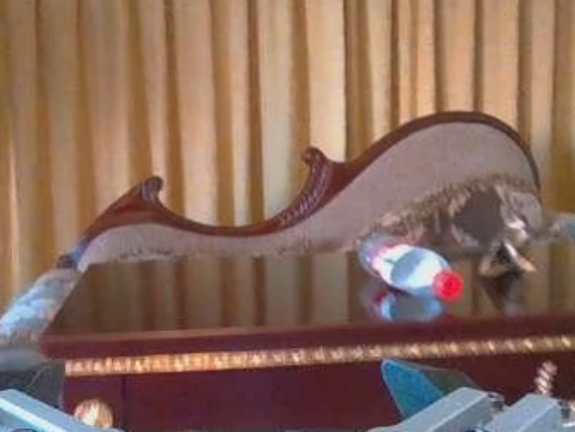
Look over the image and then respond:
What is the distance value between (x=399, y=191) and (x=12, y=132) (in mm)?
1579

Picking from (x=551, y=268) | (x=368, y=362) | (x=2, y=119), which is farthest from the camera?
(x=2, y=119)

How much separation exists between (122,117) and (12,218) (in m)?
0.639

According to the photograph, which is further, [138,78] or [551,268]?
[138,78]

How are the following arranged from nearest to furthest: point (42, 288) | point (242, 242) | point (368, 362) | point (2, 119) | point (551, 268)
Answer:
point (368, 362), point (551, 268), point (42, 288), point (242, 242), point (2, 119)

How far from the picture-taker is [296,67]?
2892 mm

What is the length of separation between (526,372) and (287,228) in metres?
1.588

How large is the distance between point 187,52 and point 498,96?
1.377 m

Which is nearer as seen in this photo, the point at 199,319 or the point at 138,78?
the point at 199,319

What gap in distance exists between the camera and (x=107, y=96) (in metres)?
2.759

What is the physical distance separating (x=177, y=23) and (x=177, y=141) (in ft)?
1.618

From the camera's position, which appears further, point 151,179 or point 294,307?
point 151,179

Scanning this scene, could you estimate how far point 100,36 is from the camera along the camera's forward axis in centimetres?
272.7

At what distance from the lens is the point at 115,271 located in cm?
107.0

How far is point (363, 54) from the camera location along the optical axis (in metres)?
2.974

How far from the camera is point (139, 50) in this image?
2764mm

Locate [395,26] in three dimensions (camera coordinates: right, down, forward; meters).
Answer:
(0.457, -0.821, 3.002)

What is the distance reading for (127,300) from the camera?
0.893 m

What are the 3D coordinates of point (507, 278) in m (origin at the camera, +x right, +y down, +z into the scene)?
(0.297, 0.086, 0.975)

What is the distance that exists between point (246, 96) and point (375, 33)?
0.619m

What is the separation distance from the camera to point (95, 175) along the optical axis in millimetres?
2789

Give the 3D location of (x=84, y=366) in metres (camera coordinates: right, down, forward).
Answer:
(-0.226, 0.168, 0.730)

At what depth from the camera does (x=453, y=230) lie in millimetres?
2204
